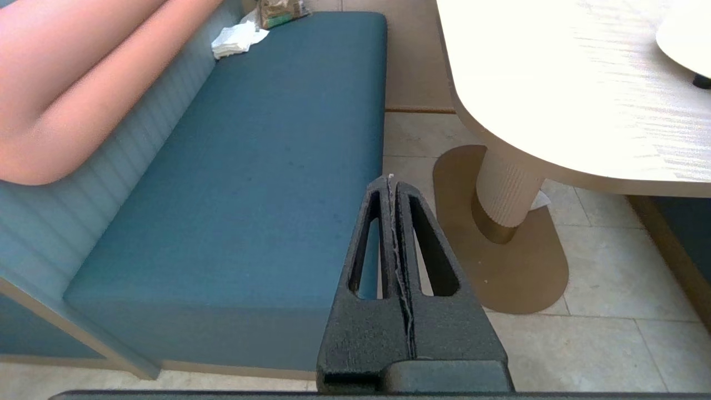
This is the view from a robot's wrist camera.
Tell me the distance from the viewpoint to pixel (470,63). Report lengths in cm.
47.8 cm
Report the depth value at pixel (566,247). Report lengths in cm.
123.4 cm
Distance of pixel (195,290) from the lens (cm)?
57.3 cm
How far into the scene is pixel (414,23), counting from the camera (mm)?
1439 mm
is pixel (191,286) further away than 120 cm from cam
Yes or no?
No
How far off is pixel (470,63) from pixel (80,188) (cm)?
64.1 cm
